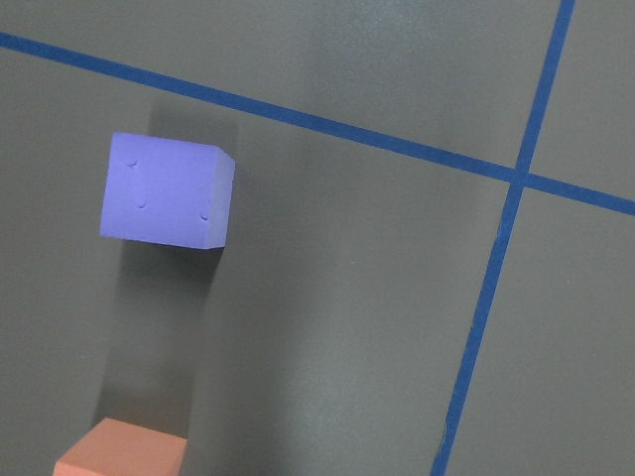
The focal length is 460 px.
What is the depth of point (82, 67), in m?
0.320
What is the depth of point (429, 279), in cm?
32.6
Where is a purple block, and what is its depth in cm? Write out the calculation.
Position in the image: (169, 187)
Edges: (161, 243), (174, 140)
Size in pixels = sqrt((174 - 161)^2 + (243 - 140)^2) = 104 px
Physical size: about 6.0 cm
Distance = focal length * physical size / size in pixels = 460 * 6.0 / 104 = 26.5 cm
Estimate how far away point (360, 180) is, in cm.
32.4
